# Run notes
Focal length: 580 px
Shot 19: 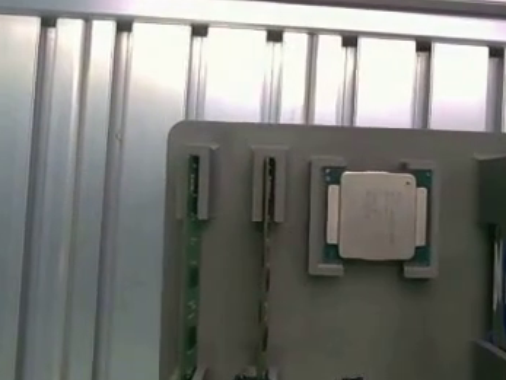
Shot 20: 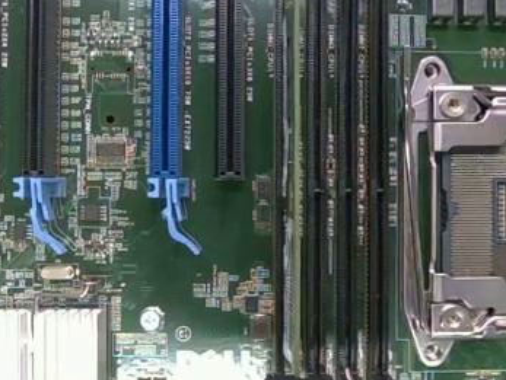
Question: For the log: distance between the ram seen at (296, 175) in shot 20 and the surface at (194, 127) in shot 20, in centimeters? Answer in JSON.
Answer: {"value_cm": 3.8}

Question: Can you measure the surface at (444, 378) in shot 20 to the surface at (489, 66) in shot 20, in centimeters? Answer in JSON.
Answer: {"value_cm": 10.7}

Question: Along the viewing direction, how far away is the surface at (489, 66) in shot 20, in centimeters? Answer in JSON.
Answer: {"value_cm": 19.2}

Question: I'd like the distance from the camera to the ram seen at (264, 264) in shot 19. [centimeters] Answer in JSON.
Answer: {"value_cm": 28.8}

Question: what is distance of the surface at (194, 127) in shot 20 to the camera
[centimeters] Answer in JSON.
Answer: {"value_cm": 19.2}

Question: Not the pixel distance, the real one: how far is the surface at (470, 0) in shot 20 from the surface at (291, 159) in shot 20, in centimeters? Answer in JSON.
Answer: {"value_cm": 8.0}

